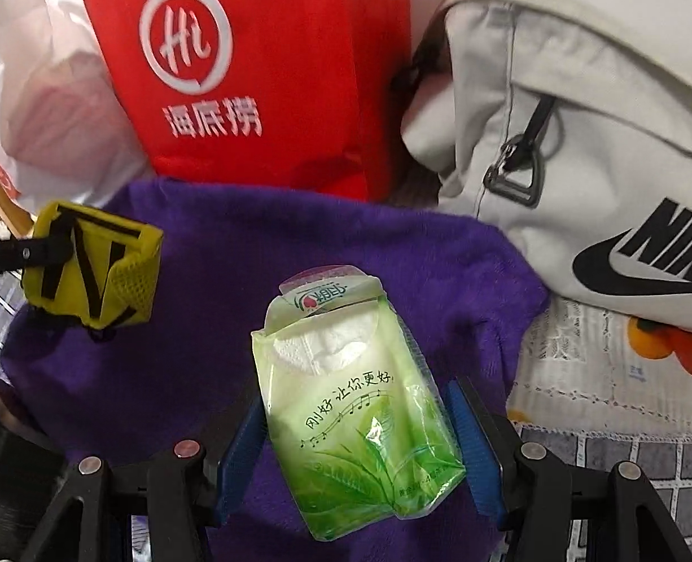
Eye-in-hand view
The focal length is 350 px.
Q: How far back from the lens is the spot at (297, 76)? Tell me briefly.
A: 17.2 cm or so.
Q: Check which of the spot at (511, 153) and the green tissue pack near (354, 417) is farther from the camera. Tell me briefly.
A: Farther: the spot at (511, 153)
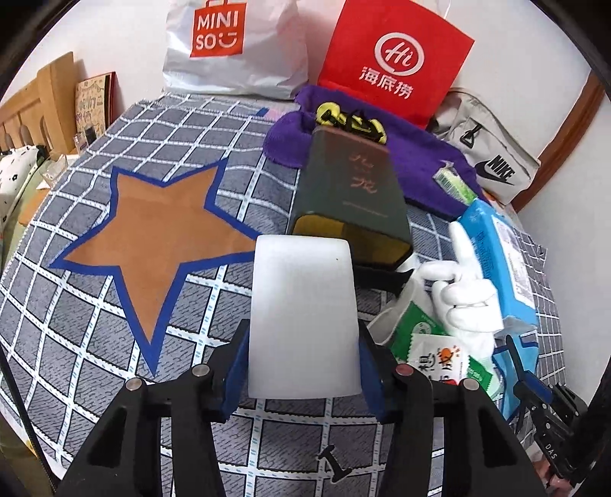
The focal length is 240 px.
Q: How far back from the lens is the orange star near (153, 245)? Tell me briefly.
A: 15.2 cm or so.
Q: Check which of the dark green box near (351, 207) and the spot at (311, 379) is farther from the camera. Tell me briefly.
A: Farther: the dark green box near (351, 207)
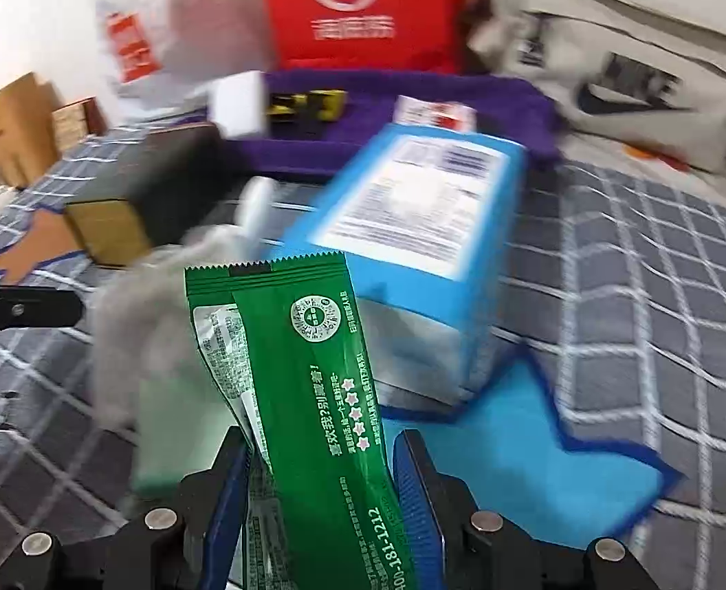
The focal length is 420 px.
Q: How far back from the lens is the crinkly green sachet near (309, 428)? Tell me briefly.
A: 10.8 cm or so.
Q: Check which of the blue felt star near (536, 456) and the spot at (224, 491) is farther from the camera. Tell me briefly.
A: Farther: the blue felt star near (536, 456)
